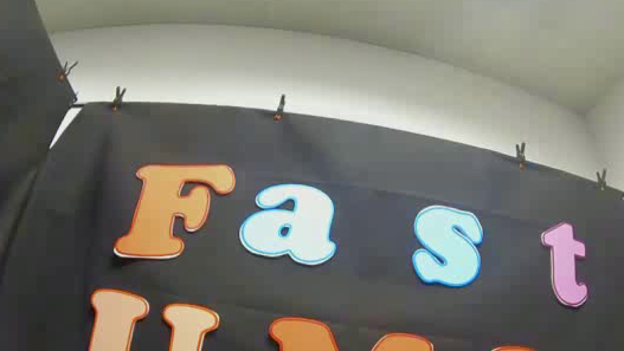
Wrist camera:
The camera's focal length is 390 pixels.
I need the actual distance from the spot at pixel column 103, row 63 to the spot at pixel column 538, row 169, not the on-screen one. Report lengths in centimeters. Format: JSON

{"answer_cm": 280.7}

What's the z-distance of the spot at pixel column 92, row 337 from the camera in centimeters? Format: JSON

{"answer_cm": 68.6}

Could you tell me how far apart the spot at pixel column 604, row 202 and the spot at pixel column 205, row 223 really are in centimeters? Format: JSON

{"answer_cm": 121.6}

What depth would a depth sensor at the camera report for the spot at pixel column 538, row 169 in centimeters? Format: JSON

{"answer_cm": 117.1}

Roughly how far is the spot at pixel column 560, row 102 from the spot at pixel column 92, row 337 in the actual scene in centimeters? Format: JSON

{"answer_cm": 359.7}

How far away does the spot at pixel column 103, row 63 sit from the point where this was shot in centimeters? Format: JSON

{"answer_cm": 244.9}

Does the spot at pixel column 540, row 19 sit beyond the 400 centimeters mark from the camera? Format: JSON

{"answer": false}

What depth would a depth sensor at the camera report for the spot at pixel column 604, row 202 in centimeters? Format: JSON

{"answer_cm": 96.8}

